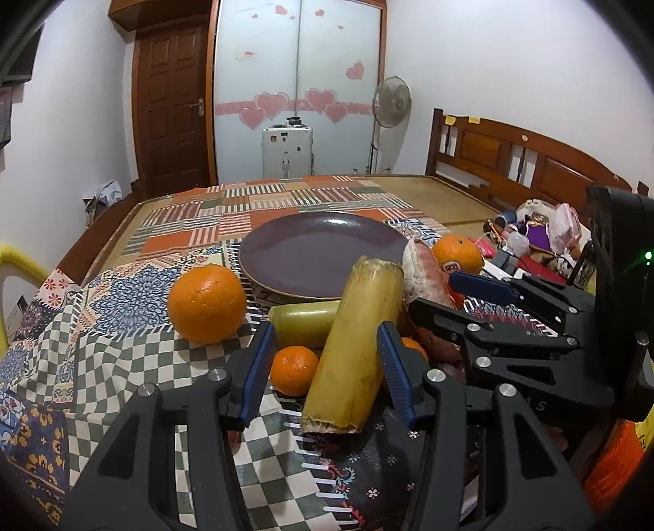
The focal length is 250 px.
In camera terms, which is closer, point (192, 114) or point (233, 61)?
point (233, 61)

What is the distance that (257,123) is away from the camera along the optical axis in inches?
70.36

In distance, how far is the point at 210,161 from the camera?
1.770 m

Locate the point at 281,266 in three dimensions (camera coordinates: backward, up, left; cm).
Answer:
(-26.8, -0.4, 5.0)

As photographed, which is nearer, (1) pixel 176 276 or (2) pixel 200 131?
(1) pixel 176 276

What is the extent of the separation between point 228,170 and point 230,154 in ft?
0.458

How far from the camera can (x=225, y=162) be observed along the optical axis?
1.868 m

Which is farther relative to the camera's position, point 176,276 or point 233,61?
point 233,61

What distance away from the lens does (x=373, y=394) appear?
0.119m

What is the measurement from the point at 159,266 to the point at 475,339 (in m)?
0.347

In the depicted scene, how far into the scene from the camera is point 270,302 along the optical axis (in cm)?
23.2

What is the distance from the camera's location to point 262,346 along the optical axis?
9.8 centimetres

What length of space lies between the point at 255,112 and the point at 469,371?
7.165 ft

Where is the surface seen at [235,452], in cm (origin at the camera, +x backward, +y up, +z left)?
(-11.1, -11.3, 5.5)

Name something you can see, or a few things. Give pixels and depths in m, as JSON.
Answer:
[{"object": "purple plate", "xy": [310, 249], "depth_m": 0.303}, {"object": "pink peeled pomelo segment", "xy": [425, 269], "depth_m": 0.168}, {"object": "big orange", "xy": [206, 304], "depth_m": 0.157}, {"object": "wooden headboard", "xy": [531, 163], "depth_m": 0.914}, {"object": "stickered orange", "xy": [457, 253], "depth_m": 0.239}, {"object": "small mandarin", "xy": [293, 369], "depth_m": 0.140}]

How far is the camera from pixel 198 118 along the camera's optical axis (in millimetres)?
1983

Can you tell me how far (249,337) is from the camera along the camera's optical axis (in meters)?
0.195

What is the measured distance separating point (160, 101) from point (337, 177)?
2109 millimetres
